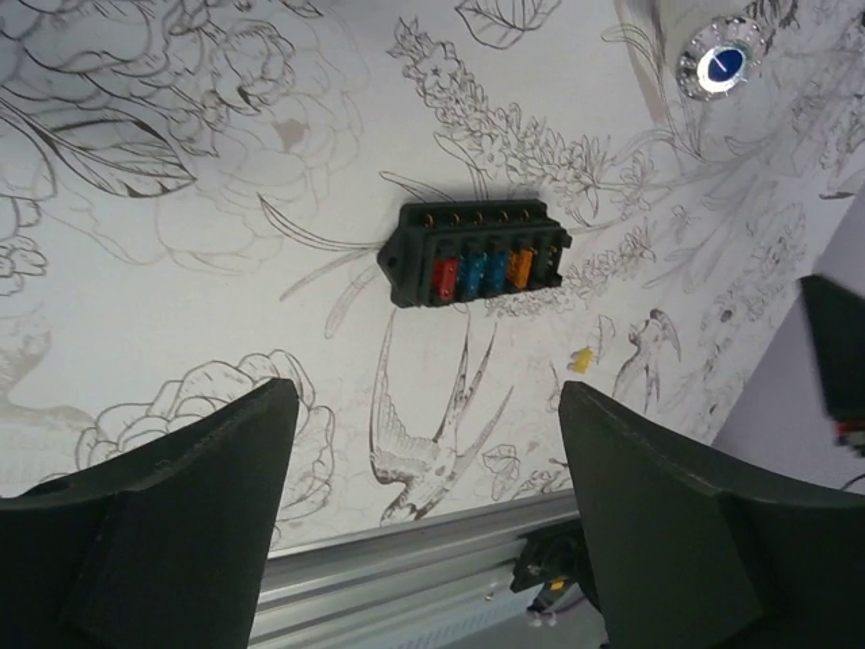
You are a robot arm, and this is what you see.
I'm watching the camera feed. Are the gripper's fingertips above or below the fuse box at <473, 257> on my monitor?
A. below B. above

A

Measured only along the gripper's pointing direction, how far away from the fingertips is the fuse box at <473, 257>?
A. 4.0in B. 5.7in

A

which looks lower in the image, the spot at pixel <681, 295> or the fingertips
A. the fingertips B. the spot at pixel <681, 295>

A

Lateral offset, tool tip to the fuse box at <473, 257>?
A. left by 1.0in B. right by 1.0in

B

